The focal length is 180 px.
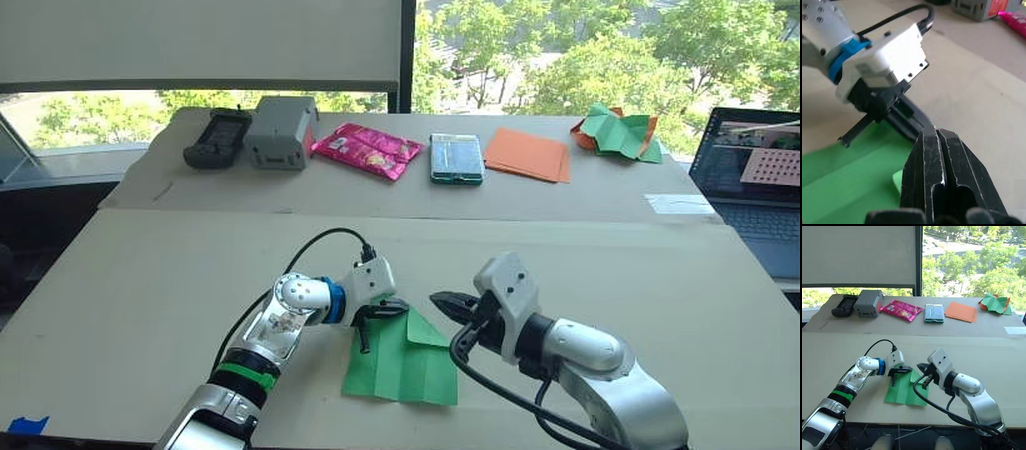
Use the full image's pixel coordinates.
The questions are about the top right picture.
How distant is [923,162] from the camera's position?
2.58 inches

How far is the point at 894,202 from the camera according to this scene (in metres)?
0.164

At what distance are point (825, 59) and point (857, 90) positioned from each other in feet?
0.169

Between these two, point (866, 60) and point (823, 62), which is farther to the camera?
point (823, 62)

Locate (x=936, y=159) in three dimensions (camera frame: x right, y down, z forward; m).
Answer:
(0.008, 0.017, 0.066)

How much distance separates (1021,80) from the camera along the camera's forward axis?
0.934ft

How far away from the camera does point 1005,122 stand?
0.227m

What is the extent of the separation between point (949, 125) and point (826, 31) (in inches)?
6.66

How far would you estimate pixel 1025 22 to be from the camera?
0.401m

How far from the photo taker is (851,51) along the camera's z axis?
0.592 feet

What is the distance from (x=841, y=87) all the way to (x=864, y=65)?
0.162 feet

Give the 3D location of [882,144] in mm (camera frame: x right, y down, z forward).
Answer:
(-34, 37, 205)

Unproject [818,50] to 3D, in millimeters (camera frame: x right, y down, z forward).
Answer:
(-95, -61, 185)

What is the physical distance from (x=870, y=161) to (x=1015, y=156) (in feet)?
0.517

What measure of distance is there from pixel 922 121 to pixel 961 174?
0.138 meters

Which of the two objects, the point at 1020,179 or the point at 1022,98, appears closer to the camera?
the point at 1020,179

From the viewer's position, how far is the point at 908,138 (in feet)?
0.661

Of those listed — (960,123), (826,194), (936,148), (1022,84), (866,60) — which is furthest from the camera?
(1022,84)

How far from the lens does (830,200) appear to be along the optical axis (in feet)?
0.552

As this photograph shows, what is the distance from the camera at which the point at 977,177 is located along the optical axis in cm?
6.2

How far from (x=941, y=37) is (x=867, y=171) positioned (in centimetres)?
30.9

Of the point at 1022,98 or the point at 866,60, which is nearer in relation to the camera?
the point at 866,60

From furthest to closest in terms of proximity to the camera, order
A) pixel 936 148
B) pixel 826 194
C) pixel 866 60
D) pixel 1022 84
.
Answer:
1. pixel 1022 84
2. pixel 826 194
3. pixel 866 60
4. pixel 936 148
